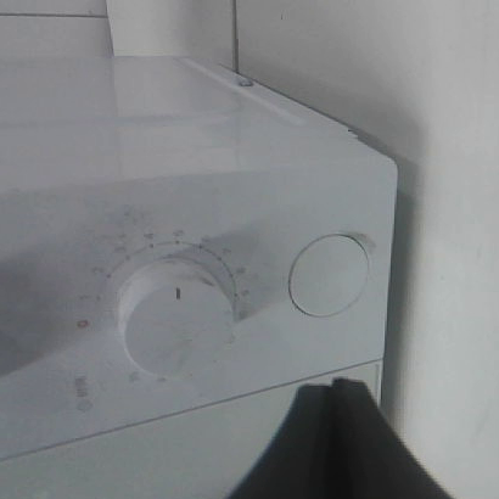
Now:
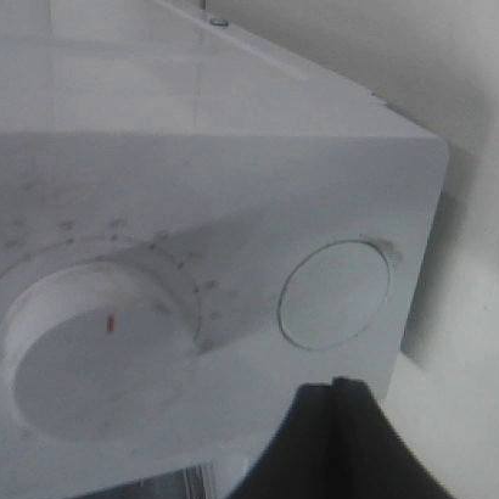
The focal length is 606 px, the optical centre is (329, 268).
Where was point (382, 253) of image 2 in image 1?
[359, 243]
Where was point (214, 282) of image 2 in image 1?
[243, 269]
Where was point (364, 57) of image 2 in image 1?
[348, 106]
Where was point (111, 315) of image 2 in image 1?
[178, 288]
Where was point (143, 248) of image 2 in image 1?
[195, 248]
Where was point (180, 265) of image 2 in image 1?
[219, 258]
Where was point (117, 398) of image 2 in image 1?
[186, 342]
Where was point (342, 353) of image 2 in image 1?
[341, 318]
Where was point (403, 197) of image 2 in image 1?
[368, 202]
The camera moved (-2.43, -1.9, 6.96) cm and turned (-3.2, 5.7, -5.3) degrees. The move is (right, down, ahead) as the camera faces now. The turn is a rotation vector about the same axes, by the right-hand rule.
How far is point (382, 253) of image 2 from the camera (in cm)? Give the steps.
Match in image 1: (359, 243)
Lens distortion: small
With the camera's turn undone = (359, 243) rotated by (3.2, -5.7, 5.3) degrees = (302, 209)
Shift in x = 302 − 382 = -80 px
Pixels from centre = 302 − 329 = -27 px
Depth = (focal length × move right − pixels from centre × move ahead) ÷ shift = (606 × (-2.43) − (-27) × 6.96) ÷ (-80) = (-1472.58 − (-187.92)) ÷ (-80) = -1284.66 ÷ (-80) = 16.1 cm
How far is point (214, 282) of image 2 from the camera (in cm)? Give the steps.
Match in image 1: (243, 269)
Lens distortion: small
With the camera's turn undone = (243, 269) rotated by (3.2, -5.7, 5.3) degrees = (182, 224)
Shift in y = 224 − 282 = -58 px
Pixels from centre = 224 − 268 = -44 px
Depth = (focal length × move down − pixels from centre × move ahead) ÷ shift = (606 × (-1.9) − (-44) × 6.96) ÷ (-58) = (-1151.4 − (-306.24)) ÷ (-58) = -845.16 ÷ (-58) = 14.6 cm
